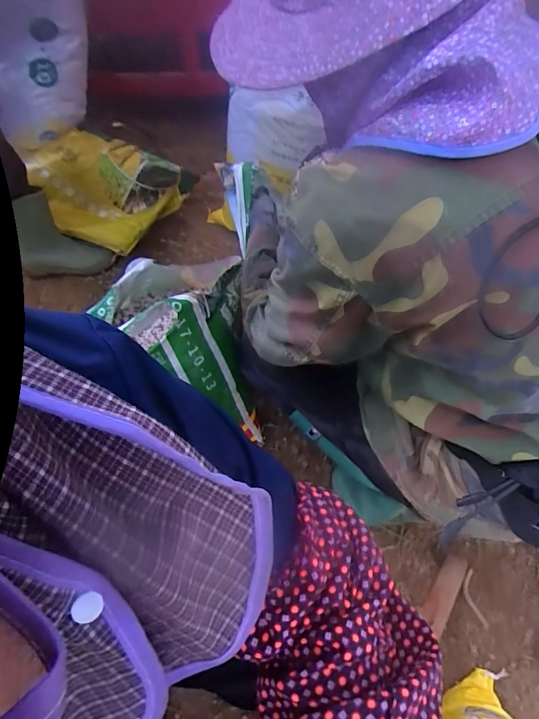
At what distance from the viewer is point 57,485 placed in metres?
0.155

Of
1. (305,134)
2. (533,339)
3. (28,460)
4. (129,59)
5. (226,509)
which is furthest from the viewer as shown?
(129,59)

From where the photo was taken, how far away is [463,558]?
2.511 ft

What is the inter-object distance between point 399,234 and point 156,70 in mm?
1119

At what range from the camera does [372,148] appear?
0.351m

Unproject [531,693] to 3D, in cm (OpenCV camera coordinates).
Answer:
(40.9, 52.1, 65.9)

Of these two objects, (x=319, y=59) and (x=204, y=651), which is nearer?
(x=204, y=651)

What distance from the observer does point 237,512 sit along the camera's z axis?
8.65 inches

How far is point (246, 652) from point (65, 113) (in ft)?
3.969

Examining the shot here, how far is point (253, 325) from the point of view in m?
0.589

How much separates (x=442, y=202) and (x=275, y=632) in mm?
339

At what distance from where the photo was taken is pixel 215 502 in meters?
0.214

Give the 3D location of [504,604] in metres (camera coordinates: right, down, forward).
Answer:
(0.401, 0.418, 0.721)

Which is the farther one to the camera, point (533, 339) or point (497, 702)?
point (497, 702)

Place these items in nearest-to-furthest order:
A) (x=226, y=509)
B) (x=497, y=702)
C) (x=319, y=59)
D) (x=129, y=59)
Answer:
(x=226, y=509) < (x=319, y=59) < (x=497, y=702) < (x=129, y=59)

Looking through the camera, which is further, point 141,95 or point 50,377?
point 141,95

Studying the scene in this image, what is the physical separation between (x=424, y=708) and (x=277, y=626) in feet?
0.384

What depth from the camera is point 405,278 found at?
0.377 m

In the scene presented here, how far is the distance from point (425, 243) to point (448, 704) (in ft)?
2.241

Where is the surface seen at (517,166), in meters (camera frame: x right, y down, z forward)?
(0.197, -0.154, 0.336)

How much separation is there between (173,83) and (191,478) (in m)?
1.263

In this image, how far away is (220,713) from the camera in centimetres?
62.9

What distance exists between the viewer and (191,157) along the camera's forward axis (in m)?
1.338
